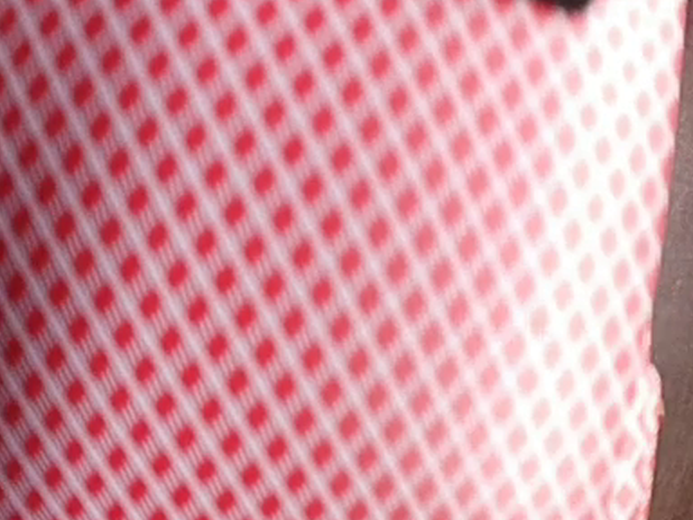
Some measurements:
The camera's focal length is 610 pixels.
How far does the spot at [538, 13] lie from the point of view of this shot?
Approximately 0.048 m.

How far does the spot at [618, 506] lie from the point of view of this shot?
Approximately 0.053 m.

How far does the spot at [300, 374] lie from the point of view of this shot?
Approximately 0.051 m.

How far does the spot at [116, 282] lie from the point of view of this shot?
Approximately 0.048 m.

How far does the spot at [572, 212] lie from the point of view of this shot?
Approximately 0.051 m.

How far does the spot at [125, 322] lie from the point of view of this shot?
Approximately 0.049 m.

